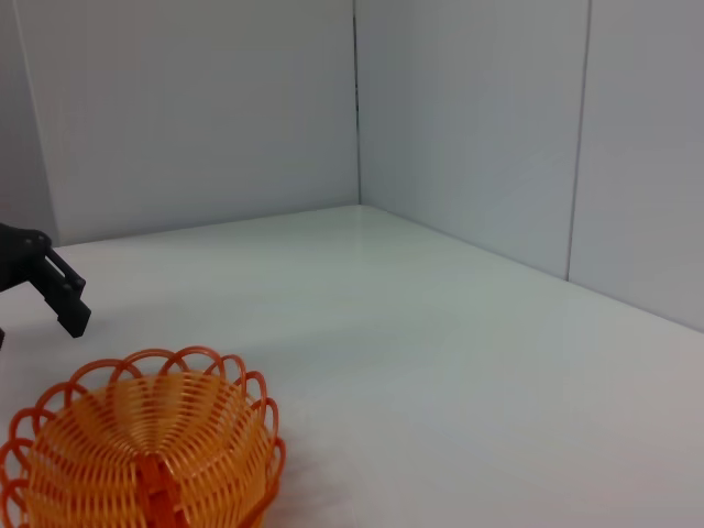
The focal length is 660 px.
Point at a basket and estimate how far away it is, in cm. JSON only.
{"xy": [143, 451], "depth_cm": 35.4}
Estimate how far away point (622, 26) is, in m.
0.508
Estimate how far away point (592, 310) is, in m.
0.551
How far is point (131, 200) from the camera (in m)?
0.798
